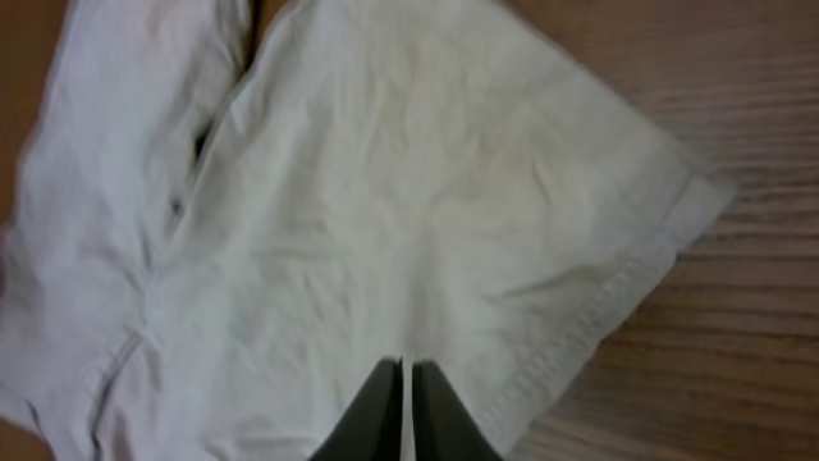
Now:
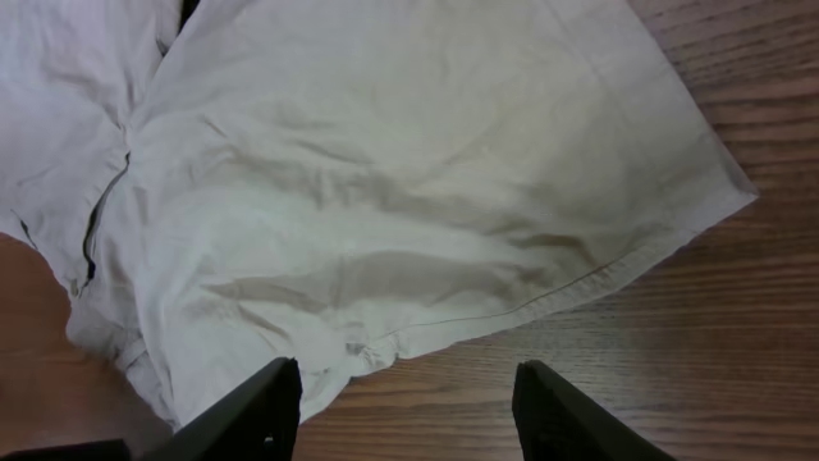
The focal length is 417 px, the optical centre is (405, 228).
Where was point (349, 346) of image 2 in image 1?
out of view
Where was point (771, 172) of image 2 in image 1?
out of view
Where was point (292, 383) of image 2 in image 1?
on the gripper
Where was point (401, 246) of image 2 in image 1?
out of view
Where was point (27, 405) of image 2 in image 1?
out of view
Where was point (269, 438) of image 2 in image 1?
on the gripper
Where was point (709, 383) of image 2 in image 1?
out of view
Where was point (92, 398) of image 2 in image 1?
out of view
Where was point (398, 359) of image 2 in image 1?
out of view
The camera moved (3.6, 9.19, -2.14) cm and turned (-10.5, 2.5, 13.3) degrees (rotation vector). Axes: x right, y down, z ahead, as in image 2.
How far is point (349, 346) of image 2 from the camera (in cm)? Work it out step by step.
Match in image 1: out of view, so can't triangulate
Depth by eye ≈ 30.5 cm
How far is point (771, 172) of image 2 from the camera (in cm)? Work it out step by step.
Match in image 1: out of view, so can't triangulate
Depth by eye ≈ 18.2 cm
